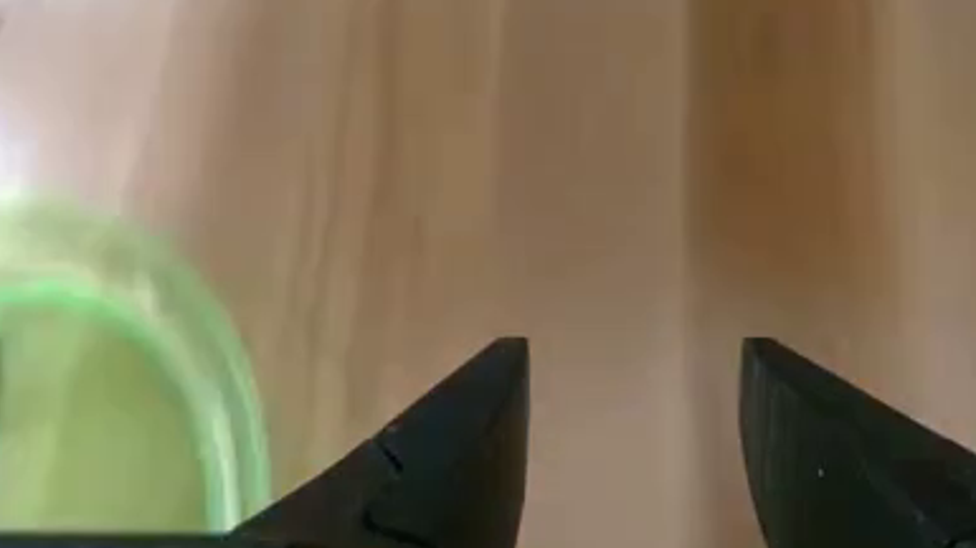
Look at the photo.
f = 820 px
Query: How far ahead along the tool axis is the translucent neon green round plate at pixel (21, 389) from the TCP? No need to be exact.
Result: 0.07 m
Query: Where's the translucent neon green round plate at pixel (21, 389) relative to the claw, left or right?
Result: Left
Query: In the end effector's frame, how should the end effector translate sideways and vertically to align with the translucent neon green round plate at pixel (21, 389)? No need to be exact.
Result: Left: 0.14 m, then down: 0.04 m
